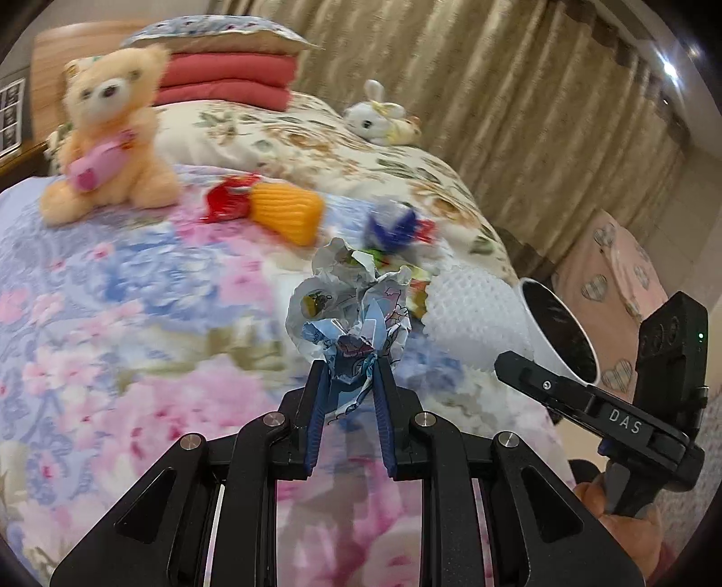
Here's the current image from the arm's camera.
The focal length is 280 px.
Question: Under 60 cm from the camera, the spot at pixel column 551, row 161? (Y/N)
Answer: N

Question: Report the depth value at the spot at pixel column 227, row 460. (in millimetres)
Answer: 63

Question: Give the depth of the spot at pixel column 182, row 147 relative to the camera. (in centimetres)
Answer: 45.7

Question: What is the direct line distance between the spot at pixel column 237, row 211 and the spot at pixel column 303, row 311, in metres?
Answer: 0.223

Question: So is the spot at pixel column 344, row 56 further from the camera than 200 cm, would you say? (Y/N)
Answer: N

